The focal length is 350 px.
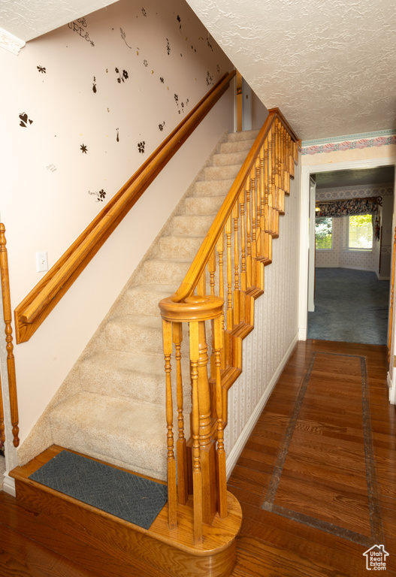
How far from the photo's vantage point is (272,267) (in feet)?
9.58

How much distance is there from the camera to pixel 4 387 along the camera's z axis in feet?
6.04

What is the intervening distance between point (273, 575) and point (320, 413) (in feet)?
4.66

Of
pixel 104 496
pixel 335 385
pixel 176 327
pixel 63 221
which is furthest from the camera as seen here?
pixel 335 385

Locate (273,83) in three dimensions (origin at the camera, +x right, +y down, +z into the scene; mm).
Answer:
(532, -1441, 2455)

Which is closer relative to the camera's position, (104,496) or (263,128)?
(104,496)

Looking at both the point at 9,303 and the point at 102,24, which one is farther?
the point at 102,24

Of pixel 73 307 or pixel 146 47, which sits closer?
pixel 73 307

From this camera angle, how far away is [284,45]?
6.39 ft

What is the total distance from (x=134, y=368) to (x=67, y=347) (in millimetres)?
448

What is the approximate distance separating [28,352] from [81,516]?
34.2 inches

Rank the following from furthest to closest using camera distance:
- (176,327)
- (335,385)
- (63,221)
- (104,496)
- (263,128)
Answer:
(335,385) > (263,128) > (63,221) > (104,496) > (176,327)

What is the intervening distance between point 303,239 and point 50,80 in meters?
3.14

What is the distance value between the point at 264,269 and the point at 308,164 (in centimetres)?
207

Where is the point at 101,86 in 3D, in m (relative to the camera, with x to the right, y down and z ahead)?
(-0.68, -1.41, 2.45)

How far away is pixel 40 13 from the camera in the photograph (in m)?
1.55

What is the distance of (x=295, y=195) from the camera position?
3.90m

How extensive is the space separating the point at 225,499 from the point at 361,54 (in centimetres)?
250

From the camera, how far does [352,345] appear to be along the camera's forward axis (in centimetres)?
420

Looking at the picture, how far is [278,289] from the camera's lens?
10.6ft

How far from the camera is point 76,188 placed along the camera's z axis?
2.26m

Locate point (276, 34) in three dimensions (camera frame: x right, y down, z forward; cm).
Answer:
(41, -133, 183)

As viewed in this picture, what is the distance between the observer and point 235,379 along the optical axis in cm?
193
